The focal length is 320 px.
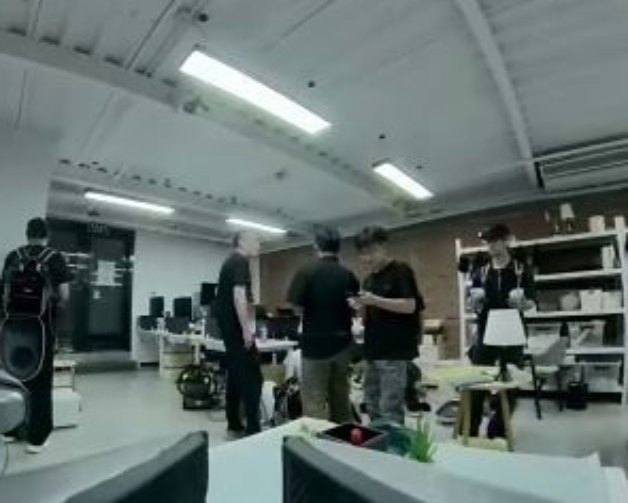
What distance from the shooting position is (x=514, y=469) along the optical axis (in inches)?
20.79

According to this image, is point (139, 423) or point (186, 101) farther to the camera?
point (139, 423)

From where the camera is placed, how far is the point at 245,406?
228.1cm

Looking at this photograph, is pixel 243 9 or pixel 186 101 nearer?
pixel 243 9

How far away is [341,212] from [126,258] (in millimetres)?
3788

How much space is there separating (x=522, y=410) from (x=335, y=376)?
7.291 ft

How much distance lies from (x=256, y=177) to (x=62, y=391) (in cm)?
334.4

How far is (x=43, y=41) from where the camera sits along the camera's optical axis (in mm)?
1477

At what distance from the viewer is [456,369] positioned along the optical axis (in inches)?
72.83

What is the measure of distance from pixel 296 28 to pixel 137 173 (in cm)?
277.3

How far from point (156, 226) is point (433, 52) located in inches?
173.34

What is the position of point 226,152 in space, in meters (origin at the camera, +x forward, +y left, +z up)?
(3.374, 0.922, 1.098)

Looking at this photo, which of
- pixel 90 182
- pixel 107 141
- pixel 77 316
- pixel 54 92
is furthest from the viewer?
pixel 77 316

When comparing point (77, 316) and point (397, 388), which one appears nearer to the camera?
point (397, 388)

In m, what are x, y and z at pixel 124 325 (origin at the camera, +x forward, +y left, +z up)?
(4.800, 3.227, -1.249)

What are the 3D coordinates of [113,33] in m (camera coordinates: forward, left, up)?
(1.623, 1.206, 1.460)

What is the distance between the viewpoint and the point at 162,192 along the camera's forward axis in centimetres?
402.8

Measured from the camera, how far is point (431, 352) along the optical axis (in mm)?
4128

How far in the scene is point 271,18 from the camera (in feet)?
5.786

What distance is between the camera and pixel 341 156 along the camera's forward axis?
3625mm

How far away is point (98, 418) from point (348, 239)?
4564 millimetres

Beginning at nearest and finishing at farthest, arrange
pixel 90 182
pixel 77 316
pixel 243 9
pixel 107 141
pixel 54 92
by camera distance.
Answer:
1. pixel 243 9
2. pixel 54 92
3. pixel 107 141
4. pixel 90 182
5. pixel 77 316

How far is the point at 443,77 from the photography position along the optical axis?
2.359 meters
